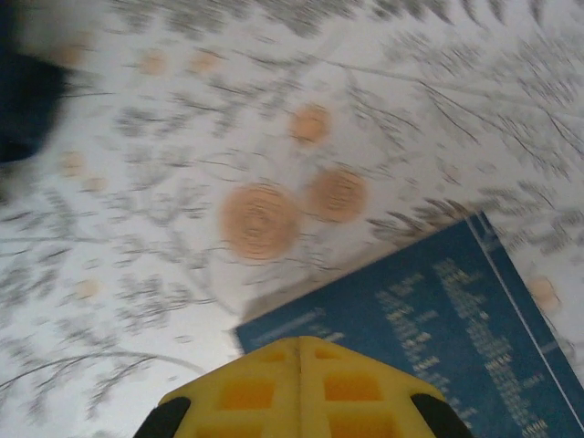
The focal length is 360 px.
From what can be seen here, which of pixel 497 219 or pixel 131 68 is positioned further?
pixel 131 68

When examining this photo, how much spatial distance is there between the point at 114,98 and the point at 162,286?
0.345ft

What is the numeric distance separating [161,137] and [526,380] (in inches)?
8.14

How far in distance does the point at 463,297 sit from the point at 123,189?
0.572ft

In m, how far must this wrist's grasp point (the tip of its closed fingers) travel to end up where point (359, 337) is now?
0.073

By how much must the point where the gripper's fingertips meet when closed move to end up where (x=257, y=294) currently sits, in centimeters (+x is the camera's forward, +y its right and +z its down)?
(8.1, -1.9, 0.1)

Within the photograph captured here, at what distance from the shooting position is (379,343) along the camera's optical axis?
0.518ft

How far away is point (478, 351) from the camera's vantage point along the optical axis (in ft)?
0.506

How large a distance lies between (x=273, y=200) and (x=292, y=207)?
10mm

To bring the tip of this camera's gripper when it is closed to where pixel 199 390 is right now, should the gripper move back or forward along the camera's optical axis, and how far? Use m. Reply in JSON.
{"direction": "back", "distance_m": 0.028}

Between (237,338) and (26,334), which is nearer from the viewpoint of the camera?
(237,338)

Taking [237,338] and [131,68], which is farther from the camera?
[131,68]

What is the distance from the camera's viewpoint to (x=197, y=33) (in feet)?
0.627

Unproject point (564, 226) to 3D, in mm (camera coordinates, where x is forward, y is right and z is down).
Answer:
(166, 127, 4)

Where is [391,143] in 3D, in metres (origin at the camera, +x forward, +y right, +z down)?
(0.176, 0.048, -0.037)

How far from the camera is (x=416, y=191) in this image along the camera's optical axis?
6.82 inches

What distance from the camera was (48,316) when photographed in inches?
7.17

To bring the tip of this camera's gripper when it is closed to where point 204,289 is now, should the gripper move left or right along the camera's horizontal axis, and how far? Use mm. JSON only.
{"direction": "left", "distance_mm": 46}

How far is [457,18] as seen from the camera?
0.590 feet

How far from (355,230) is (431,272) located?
0.039 metres

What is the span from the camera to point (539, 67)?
6.85 inches

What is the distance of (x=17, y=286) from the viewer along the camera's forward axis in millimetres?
185

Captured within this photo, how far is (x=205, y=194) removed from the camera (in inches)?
7.16

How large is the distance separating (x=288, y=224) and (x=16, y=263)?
0.479 ft

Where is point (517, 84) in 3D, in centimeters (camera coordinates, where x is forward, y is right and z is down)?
(17.4, 11.0, -6.6)
